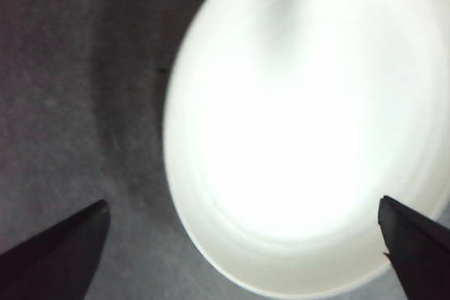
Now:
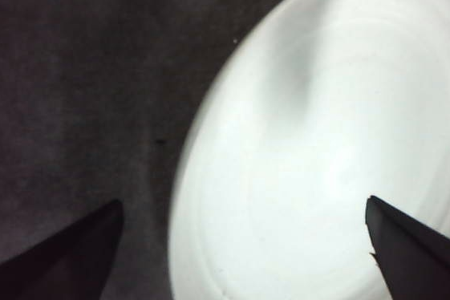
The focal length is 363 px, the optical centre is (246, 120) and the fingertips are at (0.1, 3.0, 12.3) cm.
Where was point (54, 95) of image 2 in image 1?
[84, 24]
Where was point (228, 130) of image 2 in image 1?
[215, 62]
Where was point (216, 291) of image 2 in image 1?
[207, 198]
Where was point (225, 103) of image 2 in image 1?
[209, 35]
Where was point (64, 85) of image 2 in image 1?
[92, 17]
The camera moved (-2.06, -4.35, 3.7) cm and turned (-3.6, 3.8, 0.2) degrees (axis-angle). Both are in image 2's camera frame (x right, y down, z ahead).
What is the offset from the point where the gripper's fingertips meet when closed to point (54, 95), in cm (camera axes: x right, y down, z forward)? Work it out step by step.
In image 1: (84, 24)
Lens distortion: small
Corrected for the turn = (84, 24) rotated by (3.6, -3.8, -0.2) degrees = (50, -4)
Disparity in y = -4 - 95 = -99 px
Pixels from centre = -4 - 120 = -124 px
Depth = (focal length * move down - pixels from centre * move ahead) / disparity = (363 * (-4.35) - (-124) * 3.7) / (-99) = (-1579.05 - (-458.8)) / (-99) = -1120.25 / (-99) = 11.3 cm
Right of the camera = (x - centre x) * depth / focal length = (54 - 246) * 11.3 / 363 = -6.0 cm
Down from the camera = (y - centre y) * depth / focal length = (95 - 120) * 11.3 / 363 = -0.8 cm
From the fingertips = (right, down, depth) - fingertips = (-6.0, -0.8, 11.3) - (0.1, 3.0, 12.3) = (-6.1, -3.8, -1.0) cm
Would the fingertips close on that exact spot? no
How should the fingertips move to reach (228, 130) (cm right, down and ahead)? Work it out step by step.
In image 1: (215, 62)
Lens distortion: small
Corrected for the turn = (215, 62) rotated by (3.6, -3.8, -0.2) degrees = (190, 38)
Disparity in y = 38 - 130 = -92 px
Pixels from centre = 38 - 120 = -82 px
Depth = (focal length * move down - pixels from centre * move ahead) / disparity = (363 * (-4.35) - (-82) * 3.7) / (-92) = (-1579.05 - (-303.4)) / (-92) = -1275.65 / (-92) = 13.9 cm
Right of the camera = (x - centre x) * depth / focal length = (228 - 246) * 13.9 / 363 = -0.7 cm
Down from the camera = (y - centre y) * depth / focal length = (130 - 120) * 13.9 / 363 = 0.4 cm
From the fingertips = (right, down, depth) - fingertips = (-0.7, 0.4, 13.9) - (0.1, 3.0, 12.3) = (-0.8, -2.6, 1.6) cm
Would the fingertips close on that exact spot? no
